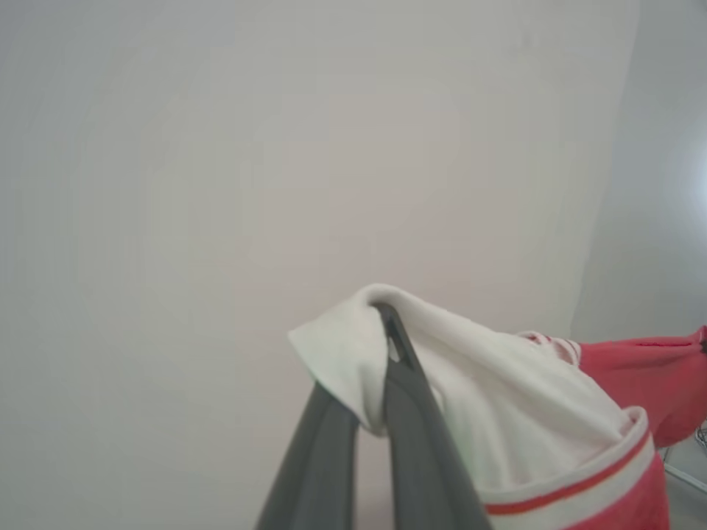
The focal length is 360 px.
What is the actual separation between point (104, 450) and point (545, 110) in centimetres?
57.6

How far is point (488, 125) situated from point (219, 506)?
479 millimetres

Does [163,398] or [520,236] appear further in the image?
[520,236]

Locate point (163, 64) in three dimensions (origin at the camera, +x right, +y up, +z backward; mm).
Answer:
(-126, 134, -249)

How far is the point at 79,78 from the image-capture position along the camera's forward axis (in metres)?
0.231

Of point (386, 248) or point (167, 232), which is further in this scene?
point (386, 248)

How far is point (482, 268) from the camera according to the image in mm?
438

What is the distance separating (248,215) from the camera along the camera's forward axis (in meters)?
0.301

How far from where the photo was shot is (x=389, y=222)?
1.195 feet

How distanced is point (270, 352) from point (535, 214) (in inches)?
14.84

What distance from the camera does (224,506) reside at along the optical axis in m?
0.334

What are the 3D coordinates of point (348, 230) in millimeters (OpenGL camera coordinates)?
(-4, 32, -346)

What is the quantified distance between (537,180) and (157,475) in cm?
52.2

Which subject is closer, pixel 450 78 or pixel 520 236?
pixel 450 78

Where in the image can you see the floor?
(697, 461)

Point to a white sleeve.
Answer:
(494, 398)

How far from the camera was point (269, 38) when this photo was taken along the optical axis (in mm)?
277

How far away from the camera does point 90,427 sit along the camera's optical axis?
0.276 metres

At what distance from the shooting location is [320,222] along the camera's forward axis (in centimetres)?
33.1
